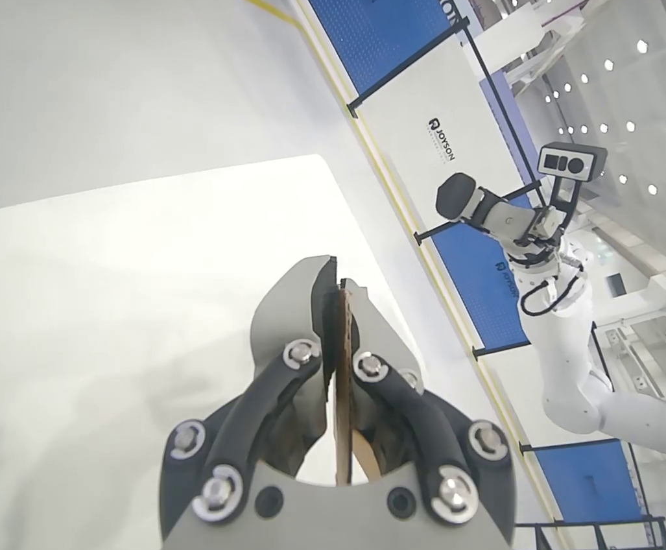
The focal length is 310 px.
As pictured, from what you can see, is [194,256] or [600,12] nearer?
[194,256]

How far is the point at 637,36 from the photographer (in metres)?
3.743

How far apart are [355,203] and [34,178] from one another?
1865 millimetres

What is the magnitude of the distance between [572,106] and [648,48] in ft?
6.103

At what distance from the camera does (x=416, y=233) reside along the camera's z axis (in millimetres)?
3241

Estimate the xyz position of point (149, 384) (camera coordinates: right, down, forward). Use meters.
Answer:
(-0.158, 0.095, 0.263)

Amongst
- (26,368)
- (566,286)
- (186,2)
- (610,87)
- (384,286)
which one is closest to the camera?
(26,368)

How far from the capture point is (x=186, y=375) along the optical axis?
0.962ft

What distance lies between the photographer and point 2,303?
0.665 ft

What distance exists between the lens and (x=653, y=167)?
4.429 m

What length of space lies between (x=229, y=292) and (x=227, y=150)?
1243mm

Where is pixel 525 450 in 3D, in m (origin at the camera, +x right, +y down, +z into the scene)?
(2.339, 2.127, 3.545)

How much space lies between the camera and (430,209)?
3.119 meters

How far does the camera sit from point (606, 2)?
3825mm

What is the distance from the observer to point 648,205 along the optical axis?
15.879ft

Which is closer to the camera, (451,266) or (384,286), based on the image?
(384,286)

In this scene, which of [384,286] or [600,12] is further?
[600,12]

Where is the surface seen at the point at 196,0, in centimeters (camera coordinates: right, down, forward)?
(-73.7, -147.6, 163.0)

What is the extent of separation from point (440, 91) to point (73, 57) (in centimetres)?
264.1

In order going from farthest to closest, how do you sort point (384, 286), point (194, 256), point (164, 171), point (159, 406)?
point (164, 171) → point (384, 286) → point (194, 256) → point (159, 406)

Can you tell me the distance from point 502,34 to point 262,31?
132.04 inches

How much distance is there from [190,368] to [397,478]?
11.30 inches

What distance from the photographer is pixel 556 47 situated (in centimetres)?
441.4
